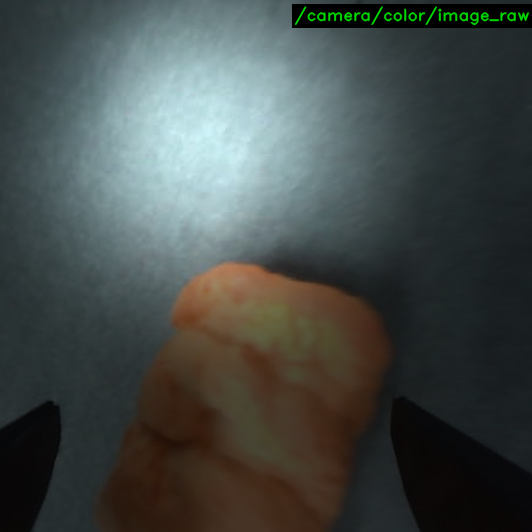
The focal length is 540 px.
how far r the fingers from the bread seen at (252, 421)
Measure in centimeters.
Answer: Approximately 0.7 centimeters.
